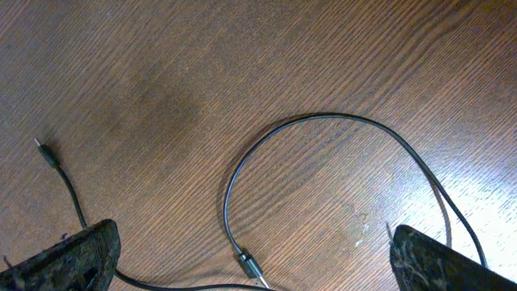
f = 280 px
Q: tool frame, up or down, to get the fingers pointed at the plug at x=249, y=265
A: down
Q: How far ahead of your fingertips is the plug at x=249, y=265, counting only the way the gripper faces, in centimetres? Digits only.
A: 9.3
